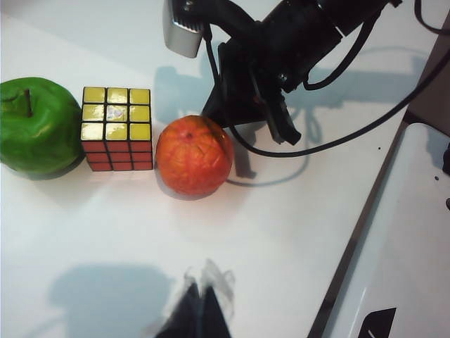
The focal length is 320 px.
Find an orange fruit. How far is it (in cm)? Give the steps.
Location: (194, 148)
Opposite edges: (194, 115), (194, 194)
Size in pixels = 194 - 115 = 79 px
Actual size ≈ 6.9 cm
Depth = focal length × actual size / size in pixels = 320 × 6.9 / 79 = 27.9 cm
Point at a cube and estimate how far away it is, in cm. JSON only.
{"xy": [116, 124], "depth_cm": 27.3}
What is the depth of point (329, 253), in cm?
32.5
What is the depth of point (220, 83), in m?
0.274
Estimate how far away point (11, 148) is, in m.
0.245
